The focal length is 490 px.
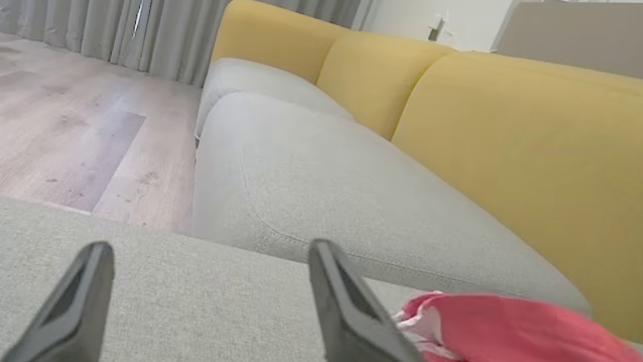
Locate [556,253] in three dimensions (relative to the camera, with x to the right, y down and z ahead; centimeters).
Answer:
(40.5, 13.1, 96.8)

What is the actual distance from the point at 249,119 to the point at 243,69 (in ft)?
3.630

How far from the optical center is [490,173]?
1.220 meters

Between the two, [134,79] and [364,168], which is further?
[134,79]

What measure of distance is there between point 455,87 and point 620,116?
0.572 metres

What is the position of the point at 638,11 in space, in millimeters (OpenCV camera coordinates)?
(768, -415, 1424)

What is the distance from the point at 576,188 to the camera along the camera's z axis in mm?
984

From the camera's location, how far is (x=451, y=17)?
91.65 inches

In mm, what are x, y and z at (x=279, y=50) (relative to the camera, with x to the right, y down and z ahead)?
(-237, -712, 2778)

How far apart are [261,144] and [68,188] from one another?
0.642 metres

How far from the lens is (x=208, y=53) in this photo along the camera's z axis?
3.508 metres

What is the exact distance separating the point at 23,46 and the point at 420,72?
249.7 cm

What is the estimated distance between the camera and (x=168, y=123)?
2267mm

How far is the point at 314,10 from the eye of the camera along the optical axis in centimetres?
359.9

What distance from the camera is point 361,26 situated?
3510mm

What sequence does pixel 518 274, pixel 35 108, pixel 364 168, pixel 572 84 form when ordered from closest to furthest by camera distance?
1. pixel 518 274
2. pixel 364 168
3. pixel 572 84
4. pixel 35 108

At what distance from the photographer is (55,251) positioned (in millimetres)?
326

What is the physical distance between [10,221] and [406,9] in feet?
8.960

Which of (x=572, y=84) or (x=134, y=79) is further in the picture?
(x=134, y=79)

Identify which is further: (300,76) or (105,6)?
(105,6)

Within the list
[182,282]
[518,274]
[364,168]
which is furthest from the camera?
[364,168]

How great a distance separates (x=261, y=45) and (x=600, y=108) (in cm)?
202.4

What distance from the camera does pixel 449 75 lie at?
5.147 ft
